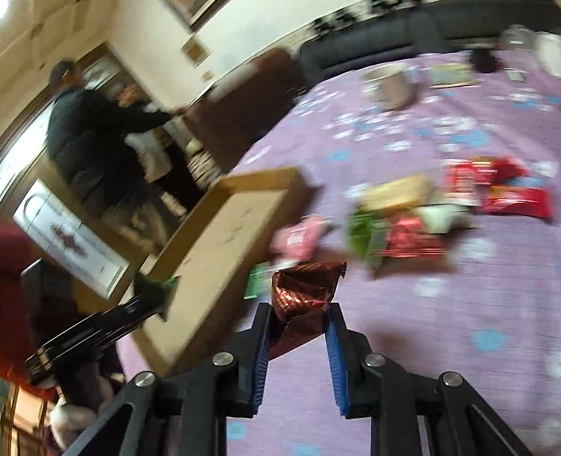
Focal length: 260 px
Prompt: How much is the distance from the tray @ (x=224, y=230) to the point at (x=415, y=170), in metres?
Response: The 3D distance between the tray @ (x=224, y=230) and the point at (x=415, y=170) comes to 0.279 metres.

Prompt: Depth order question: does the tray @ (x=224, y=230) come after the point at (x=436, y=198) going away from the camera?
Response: Yes

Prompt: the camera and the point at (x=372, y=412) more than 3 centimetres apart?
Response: Yes

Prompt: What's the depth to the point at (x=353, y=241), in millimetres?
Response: The range from the camera to the point at (x=353, y=241) is 200 millimetres.

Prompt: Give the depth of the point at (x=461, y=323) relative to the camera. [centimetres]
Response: The point at (x=461, y=323) sits 13.4 centimetres from the camera.

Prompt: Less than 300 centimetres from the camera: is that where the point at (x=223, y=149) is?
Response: Yes

